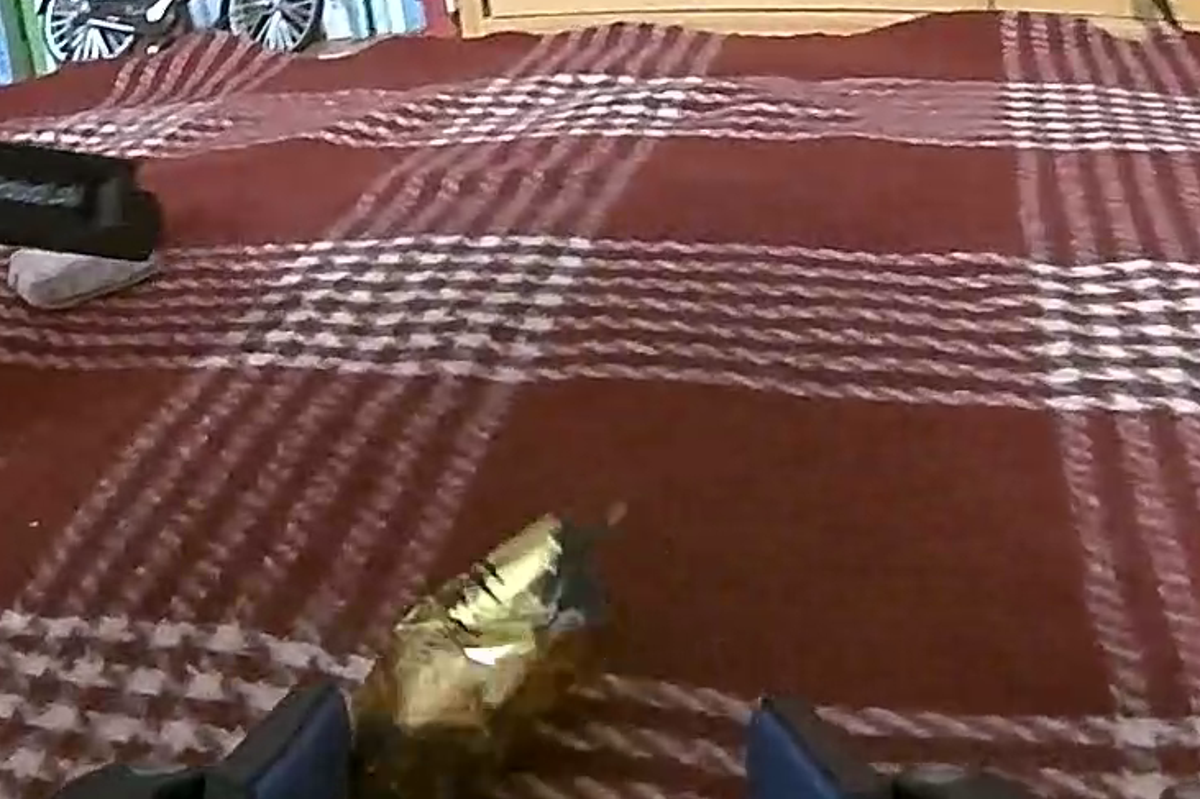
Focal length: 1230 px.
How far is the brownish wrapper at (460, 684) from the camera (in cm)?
15.3
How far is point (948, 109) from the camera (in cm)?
41.2
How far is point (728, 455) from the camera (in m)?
0.24
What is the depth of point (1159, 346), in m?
0.26
